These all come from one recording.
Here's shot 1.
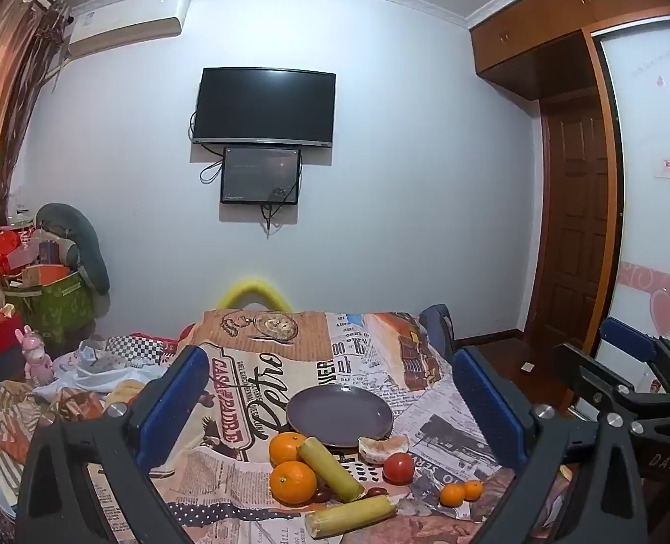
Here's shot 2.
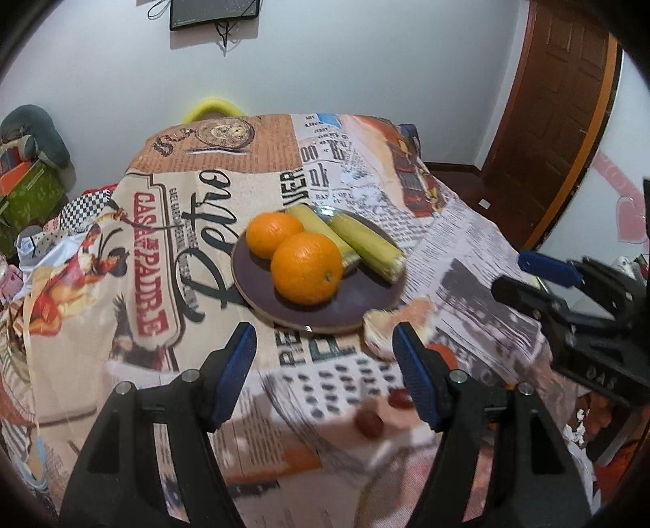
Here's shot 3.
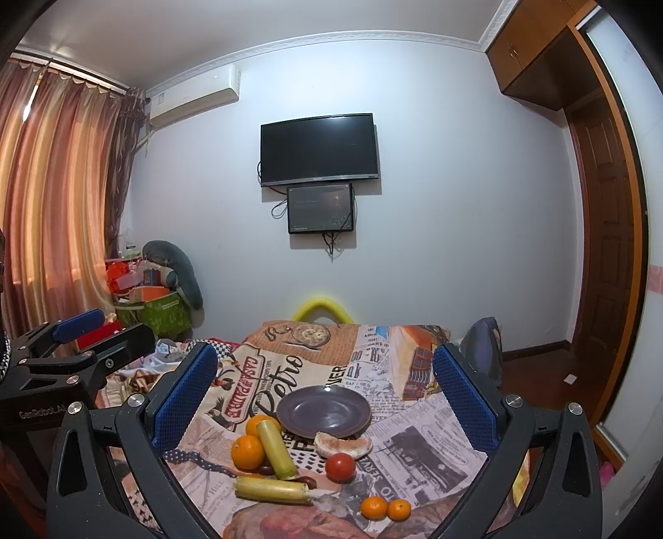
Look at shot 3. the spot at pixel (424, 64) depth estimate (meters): 1.27
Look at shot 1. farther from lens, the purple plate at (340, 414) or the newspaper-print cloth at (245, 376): newspaper-print cloth
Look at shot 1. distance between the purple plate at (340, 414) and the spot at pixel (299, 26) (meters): 1.88
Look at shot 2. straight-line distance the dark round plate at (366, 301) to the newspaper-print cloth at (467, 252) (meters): 0.19
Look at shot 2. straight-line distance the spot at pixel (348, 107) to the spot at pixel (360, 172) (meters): 1.05
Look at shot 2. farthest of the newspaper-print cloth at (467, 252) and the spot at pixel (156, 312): newspaper-print cloth at (467, 252)
